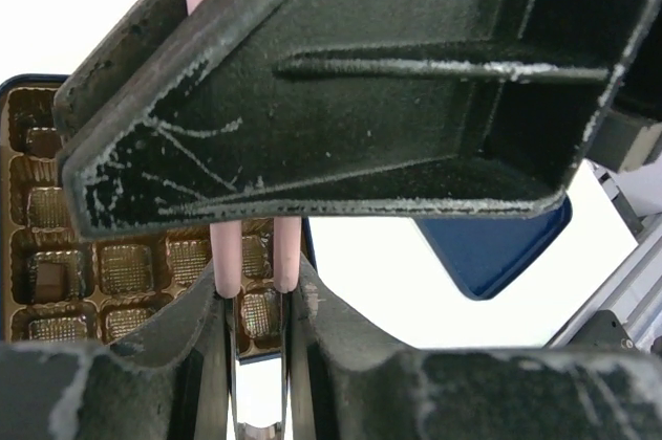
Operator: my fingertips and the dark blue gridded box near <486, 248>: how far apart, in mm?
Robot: 347 millimeters
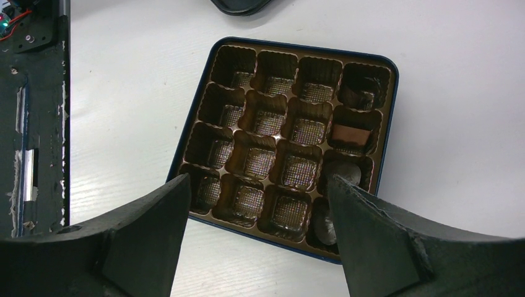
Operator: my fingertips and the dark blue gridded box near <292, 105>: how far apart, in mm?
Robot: 133 millimeters
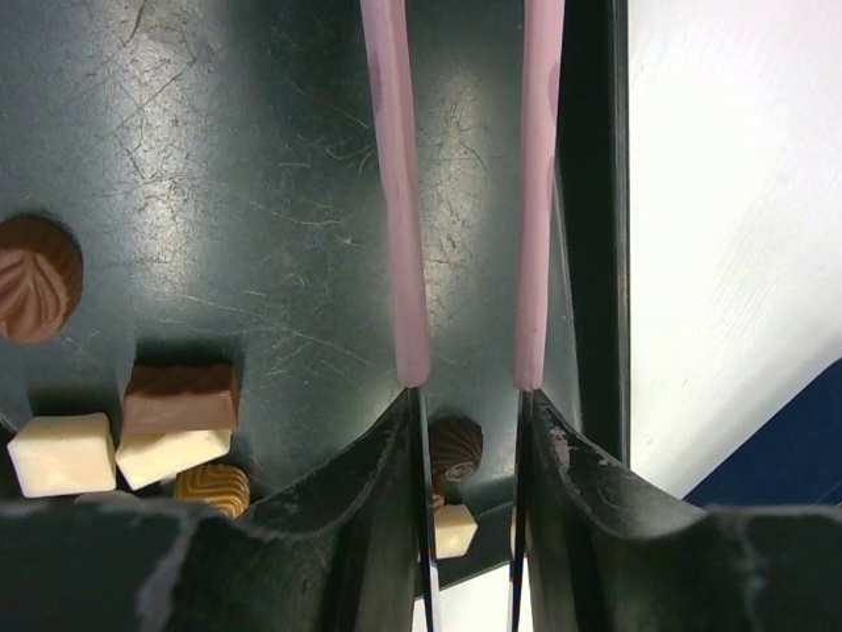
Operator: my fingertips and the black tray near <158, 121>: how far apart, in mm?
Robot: 114 millimeters
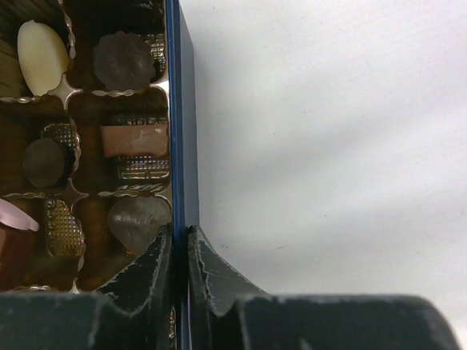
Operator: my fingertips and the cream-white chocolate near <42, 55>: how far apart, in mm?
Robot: 110 millimeters
